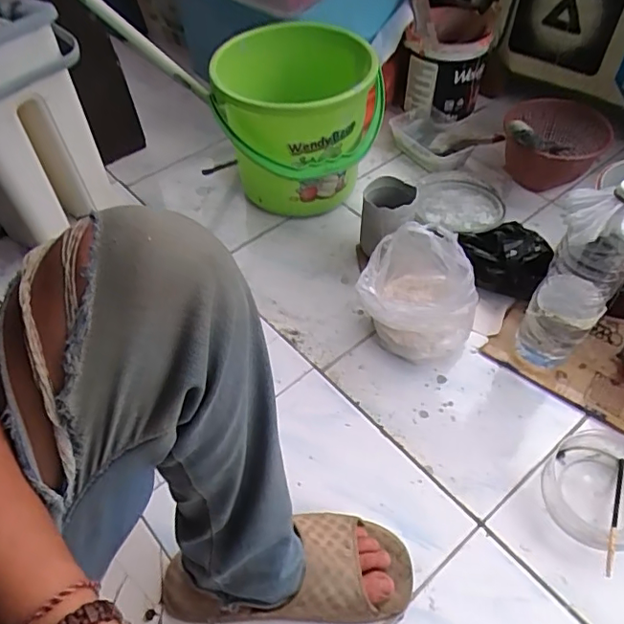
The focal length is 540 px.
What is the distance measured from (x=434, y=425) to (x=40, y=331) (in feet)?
1.909

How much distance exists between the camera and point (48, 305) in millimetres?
324

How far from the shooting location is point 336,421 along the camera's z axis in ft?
2.438

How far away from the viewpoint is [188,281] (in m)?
0.333

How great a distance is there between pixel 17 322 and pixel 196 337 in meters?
0.109

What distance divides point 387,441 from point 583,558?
0.268 metres

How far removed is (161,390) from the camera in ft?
1.132

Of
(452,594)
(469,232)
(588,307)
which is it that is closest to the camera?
(452,594)

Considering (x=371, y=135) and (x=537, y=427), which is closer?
(x=537, y=427)

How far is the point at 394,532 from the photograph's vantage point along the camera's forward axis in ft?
2.089

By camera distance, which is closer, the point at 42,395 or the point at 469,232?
the point at 42,395

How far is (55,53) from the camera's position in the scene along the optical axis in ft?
2.711

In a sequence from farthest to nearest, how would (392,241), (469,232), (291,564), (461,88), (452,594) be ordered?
(461,88) → (469,232) → (392,241) → (452,594) → (291,564)

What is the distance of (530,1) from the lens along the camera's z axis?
142.5 centimetres

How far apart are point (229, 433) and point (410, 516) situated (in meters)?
0.338

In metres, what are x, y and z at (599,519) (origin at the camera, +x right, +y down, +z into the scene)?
(0.365, 0.263, 0.682)

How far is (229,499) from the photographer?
0.483m

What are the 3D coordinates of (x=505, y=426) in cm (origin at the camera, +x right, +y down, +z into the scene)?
(27.7, 16.4, 77.1)

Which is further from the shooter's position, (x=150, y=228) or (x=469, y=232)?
(x=469, y=232)

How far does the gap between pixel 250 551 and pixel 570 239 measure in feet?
1.570

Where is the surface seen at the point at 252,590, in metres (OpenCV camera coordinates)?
(-0.059, 0.275, 0.530)

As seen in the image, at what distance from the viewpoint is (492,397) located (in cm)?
80.5

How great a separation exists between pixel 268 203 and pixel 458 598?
0.750 metres
